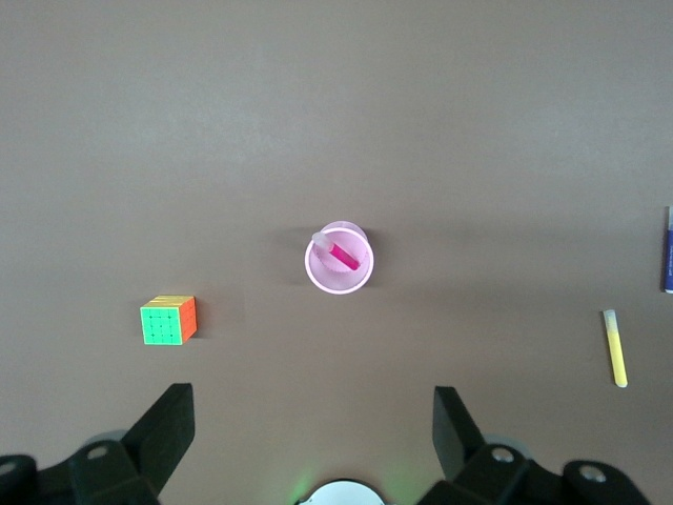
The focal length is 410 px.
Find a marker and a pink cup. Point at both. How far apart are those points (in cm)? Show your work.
Marker: at (608, 315), depth ≈ 63.0 cm
Pink cup: at (326, 270), depth ≈ 61.4 cm
Difference in the image plane ≈ 44.4 cm
Depth difference = 63.0 - 61.4 = 1.6 cm
Total distance = √(difference in the image plane² + depth difference²) = √(44.4² + 1.6²) = 44.4 cm
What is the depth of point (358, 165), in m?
0.61
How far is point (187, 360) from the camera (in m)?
0.68
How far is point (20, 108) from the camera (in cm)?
61.4
